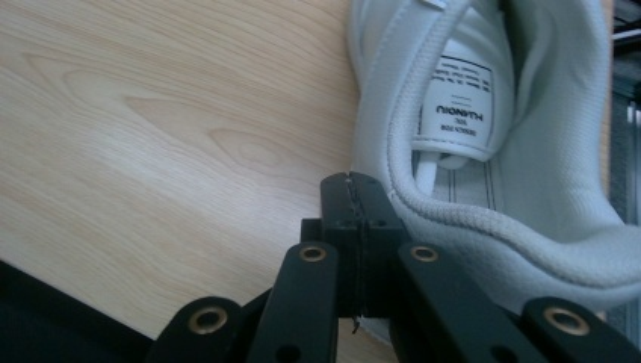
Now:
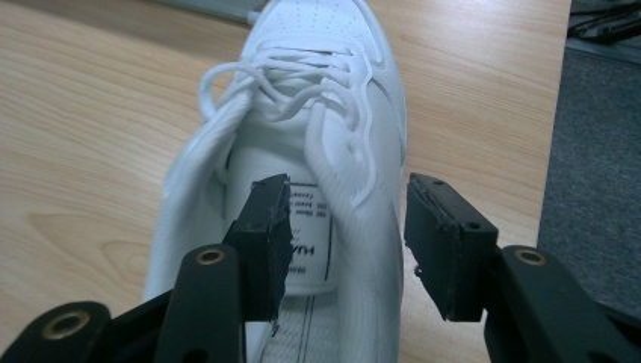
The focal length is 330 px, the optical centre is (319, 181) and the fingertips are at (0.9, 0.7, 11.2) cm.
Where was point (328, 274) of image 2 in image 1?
[489, 142]
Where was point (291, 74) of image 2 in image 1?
out of view
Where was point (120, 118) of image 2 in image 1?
[211, 19]
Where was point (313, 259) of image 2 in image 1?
[482, 125]
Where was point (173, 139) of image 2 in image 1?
[271, 45]
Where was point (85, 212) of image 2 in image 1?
[185, 100]
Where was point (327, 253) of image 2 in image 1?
[490, 123]
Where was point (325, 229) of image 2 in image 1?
[489, 101]
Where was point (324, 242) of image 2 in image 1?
[489, 113]
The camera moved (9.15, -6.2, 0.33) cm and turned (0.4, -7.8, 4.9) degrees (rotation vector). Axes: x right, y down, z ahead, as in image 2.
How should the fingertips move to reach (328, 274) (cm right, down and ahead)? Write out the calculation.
Match in image 1: (489, 142)
Lens distortion: small
With the camera's turn undone = (489, 142) rotated by (-0.4, 7.8, -4.9) degrees = (546, 124)
Parallax in x = 546 − 328 = 218 px
Pixels from centre = 546 − 319 = 227 px
Depth = (focal length × move right − pixels from centre × move ahead) / parallax = (330 × 9.15 − 227 × 0.33) / 218 = (3019.5 − 74.91) / 218 = 2944.59 / 218 = 13.5 cm
Right of the camera = (x − centre x) × depth / focal length = (328 − 319) × 13.5 / 330 = 0.4 cm
Down from the camera = (y − centre y) × depth / focal length = (274 − 181) × 13.5 / 330 = 3.8 cm
From the fingertips = (right, down, depth) − fingertips = (0.4, 3.8, 13.5) − (0.9, 0.7, 11.2) = (-0.5, 3.1, 2.3) cm
Between the fingers? no
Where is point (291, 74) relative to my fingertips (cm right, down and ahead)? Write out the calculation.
Match in image 1: out of view, so can't triangulate
Estimated depth ≈ 14.1 cm
Right of the camera = (x − centre x) × depth / focal length = (291 − 319) × 14.1 / 330 = -1.2 cm
Down from the camera = (y − centre y) × depth / focal length = (74 − 181) × 14.1 / 330 = -4.6 cm
From the fingertips = (right, down, depth) − fingertips = (-1.2, -4.6, 14.1) − (0.9, 0.7, 11.2) = (-2.1, -5.3, 2.9) cm
Between the fingers? no
